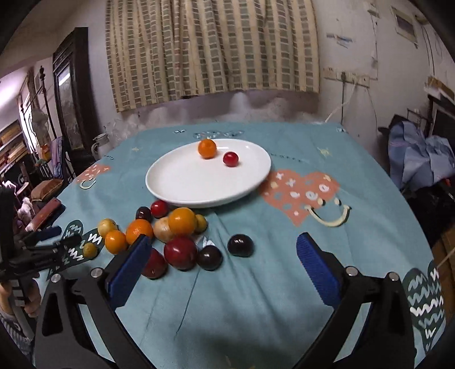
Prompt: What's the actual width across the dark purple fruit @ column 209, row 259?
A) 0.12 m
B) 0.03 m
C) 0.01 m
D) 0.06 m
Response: B

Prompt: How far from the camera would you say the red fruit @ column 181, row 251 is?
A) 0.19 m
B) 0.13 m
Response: A

